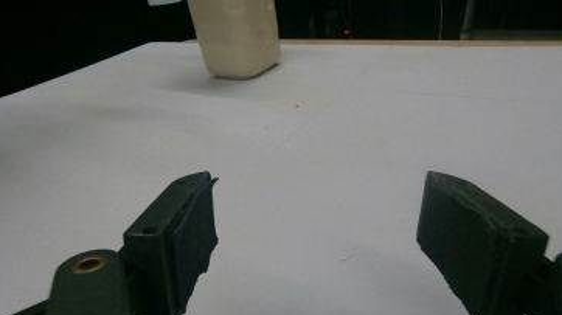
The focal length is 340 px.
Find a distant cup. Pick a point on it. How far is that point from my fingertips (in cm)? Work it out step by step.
Where the fingertips would meet: pixel (316, 205), depth ~ 11.2 cm
Distant cup: pixel (238, 39), depth ~ 37.8 cm
Ahead = object depth - fingertip depth = 37.8 - 11.2 = 26.6 cm
Right of the fingertips ~ -6.7 cm
Down from the fingertips ~ -17.1 cm
Total distance = sqrt(ahead**2 + right**2 + down**2) = sqrt(26.6**2 + (-6.7)**2 + (-17.1)**2) = 32.3 cm
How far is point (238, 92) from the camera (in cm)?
38.1
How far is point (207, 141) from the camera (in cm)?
29.2
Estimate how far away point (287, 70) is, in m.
0.417
